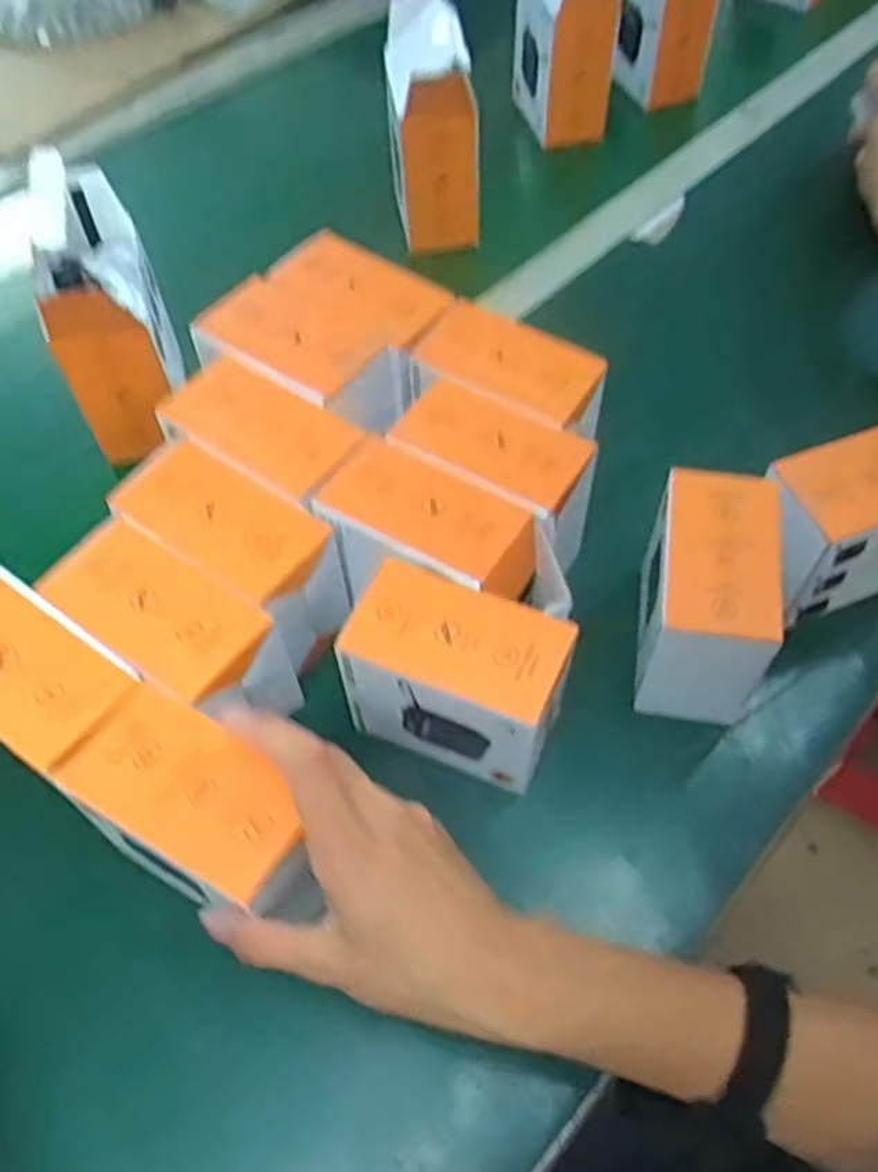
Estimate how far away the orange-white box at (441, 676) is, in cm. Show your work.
Endpoints: (339, 632), (556, 716)
Real size ≈ 12.9 cm
Size in pixels = √((556 - 339)² + (716 - 632)²) = 233 px
Focal length ≈ 840 px
Distance = focal length · real size / size in pixels = 840 · 12.9 / 233 = 46.5 cm
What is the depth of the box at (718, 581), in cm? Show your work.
Endpoints: (721, 472), (705, 723)
Real size ≈ 14.9 cm
Size in pixels = √((721 - 705)² + (723 - 472)²) = 252 px
Distance = focal length · real size / size in pixels = 840 · 14.9 / 252 = 49.7 cm
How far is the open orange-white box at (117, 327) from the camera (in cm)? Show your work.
Endpoints: (36, 148), (149, 454)
Real size ≈ 22.0 cm
Size in pixels = √((149 - 36)² + (454 - 148)²) = 326 px
Distance = focal length · real size / size in pixels = 840 · 22.0 / 326 = 56.7 cm
